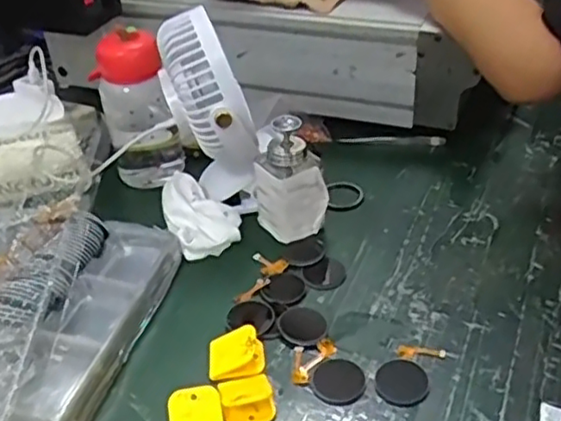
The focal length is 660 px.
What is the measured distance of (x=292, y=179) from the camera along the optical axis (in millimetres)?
604

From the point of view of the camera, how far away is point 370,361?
1.701 feet

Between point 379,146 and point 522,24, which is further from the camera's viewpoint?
point 379,146

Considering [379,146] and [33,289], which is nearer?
[33,289]

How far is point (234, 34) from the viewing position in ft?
2.616

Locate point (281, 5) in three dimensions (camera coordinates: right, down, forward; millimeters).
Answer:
(1, -243, 781)

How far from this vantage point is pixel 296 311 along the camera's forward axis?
556mm

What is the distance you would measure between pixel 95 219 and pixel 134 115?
5.34 inches

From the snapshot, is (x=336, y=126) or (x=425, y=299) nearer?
(x=425, y=299)

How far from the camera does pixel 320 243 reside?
0.653 m

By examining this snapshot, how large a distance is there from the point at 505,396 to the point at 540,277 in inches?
5.42

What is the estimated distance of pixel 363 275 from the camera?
60.4cm

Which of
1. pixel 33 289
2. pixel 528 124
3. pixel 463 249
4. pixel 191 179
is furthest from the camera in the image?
pixel 528 124

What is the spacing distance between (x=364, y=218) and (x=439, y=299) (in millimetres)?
127

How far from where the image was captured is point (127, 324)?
1.792ft

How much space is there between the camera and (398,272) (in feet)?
1.974

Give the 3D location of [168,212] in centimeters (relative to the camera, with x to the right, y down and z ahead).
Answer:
(-11.3, 0.2, 66.6)

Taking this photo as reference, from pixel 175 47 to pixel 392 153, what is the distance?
0.990 ft

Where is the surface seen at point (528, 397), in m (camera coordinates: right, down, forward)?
(0.183, 0.138, 0.485)

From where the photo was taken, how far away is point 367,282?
0.596 meters

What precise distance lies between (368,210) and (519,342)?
209 millimetres

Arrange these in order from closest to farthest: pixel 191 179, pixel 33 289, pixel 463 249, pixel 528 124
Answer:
pixel 33 289
pixel 463 249
pixel 191 179
pixel 528 124

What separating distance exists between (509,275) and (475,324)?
2.99 inches
